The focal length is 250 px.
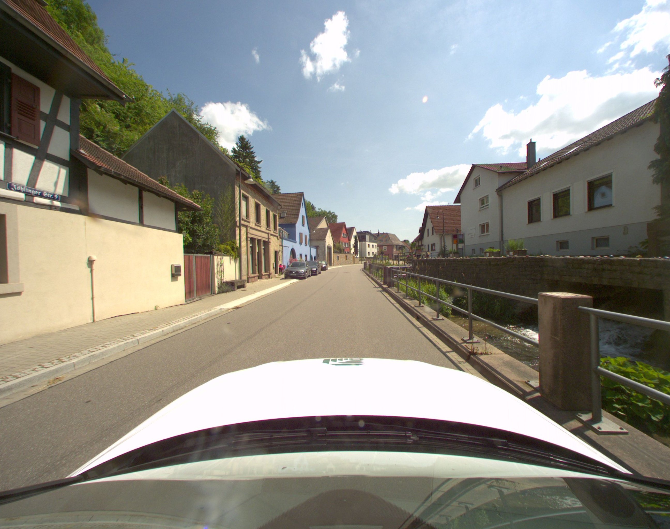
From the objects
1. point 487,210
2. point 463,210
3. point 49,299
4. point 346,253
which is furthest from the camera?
point 346,253

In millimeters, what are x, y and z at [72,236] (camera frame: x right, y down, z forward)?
(-5860, -573, 5496)

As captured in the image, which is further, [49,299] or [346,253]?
[346,253]

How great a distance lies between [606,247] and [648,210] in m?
2.66

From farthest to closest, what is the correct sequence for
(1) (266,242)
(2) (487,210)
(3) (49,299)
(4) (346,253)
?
1. (4) (346,253)
2. (2) (487,210)
3. (1) (266,242)
4. (3) (49,299)

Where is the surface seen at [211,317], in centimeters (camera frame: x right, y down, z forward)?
(-376, 157, 733)

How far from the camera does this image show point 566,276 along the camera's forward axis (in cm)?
734

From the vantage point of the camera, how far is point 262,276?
2000cm

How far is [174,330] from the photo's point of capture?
19.1 ft

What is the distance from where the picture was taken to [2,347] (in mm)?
4231

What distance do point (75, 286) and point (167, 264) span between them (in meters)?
3.21

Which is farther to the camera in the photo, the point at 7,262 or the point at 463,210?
the point at 463,210

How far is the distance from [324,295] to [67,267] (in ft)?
26.9

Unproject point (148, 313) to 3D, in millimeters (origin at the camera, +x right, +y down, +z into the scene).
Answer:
(-5731, 1500, 7513)

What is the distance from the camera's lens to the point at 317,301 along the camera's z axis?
9.98 meters

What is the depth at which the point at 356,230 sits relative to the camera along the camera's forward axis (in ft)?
255

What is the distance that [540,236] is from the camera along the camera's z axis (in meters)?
18.5

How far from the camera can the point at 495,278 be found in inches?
371

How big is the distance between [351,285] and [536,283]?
974cm

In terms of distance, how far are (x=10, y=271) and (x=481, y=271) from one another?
41.6ft

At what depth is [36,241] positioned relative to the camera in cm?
481

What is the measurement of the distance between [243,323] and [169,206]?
19.2ft
